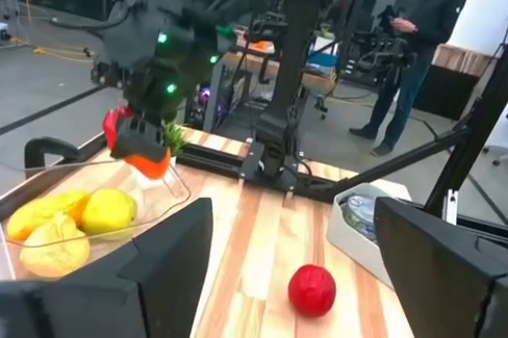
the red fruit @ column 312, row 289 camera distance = 17.4 in
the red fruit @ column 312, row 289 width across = 2.5 in
